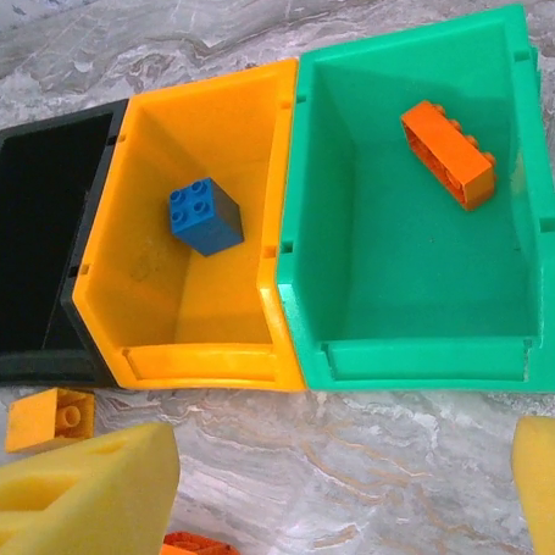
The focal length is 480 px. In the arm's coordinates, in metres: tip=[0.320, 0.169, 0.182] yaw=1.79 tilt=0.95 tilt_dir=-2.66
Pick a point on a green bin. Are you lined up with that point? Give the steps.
Green bin: pixel (423, 300)
Spot straight below the gripper: (462, 475)
Error right in the image ≈ -0.009 m
Error up in the image ≈ 0.091 m
Image right, in the arm's axes = (cos(yaw), sin(yaw)) = (cos(1.79), sin(1.79)) = (-0.217, 0.976)
Image up, in the arm's axes = (-sin(yaw), cos(yaw)) = (-0.976, -0.217)
Move = error right × image right + error up × image up = -0.009 × (-0.217, 0.976) + 0.091 × (-0.976, -0.217) = (-0.087, -0.029) m
Goal = tip + move = (0.320, 0.169) + (-0.087, -0.029) = (0.233, 0.140) m
Length of the move = √((-0.087)² + (-0.029)²) = 0.092 m
Lined up (within 0.02 m)? 0.092 ≥ 0.02, so no
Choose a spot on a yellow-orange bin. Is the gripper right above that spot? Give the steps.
Yellow-orange bin: pixel (181, 305)
Spot straight below the gripper: (462, 475)
Error right in the image ≈ -0.172 m
Error up in the image ≈ 0.111 m
Image right, in the arm's axes = (cos(yaw), sin(yaw)) = (cos(1.79), sin(1.79)) = (-0.217, 0.976)
Image up, in the arm's axes = (-sin(yaw), cos(yaw)) = (-0.976, -0.217)
Move = error right × image right + error up × image up = -0.172 × (-0.217, 0.976) + 0.111 × (-0.976, -0.217) = (-0.071, -0.192) m
Goal = tip + move = (0.320, 0.169) + (-0.071, -0.192) = (0.249, -0.023) m
Length of the move = √((-0.071)² + (-0.192)²) = 0.205 m
Lined up (within 0.02 m)? 0.205 ≥ 0.02, so no
